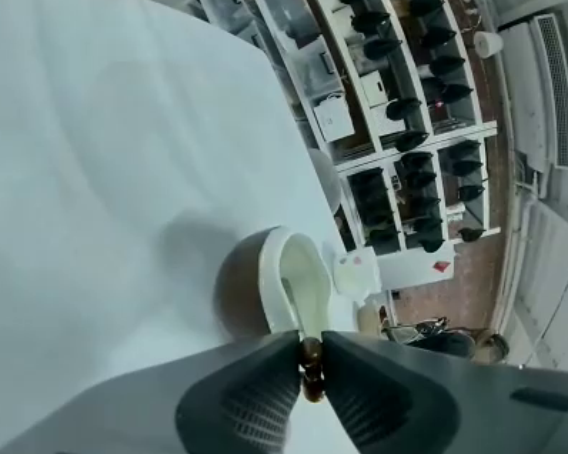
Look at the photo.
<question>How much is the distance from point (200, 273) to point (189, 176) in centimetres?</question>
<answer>Estimated: 8.0 cm.</answer>
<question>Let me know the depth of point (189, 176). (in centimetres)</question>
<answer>Close to 17.3 cm.</answer>
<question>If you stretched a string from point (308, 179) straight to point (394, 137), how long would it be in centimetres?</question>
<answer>158.8 cm or so.</answer>
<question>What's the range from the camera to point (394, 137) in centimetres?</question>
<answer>160.5 cm from the camera.</answer>
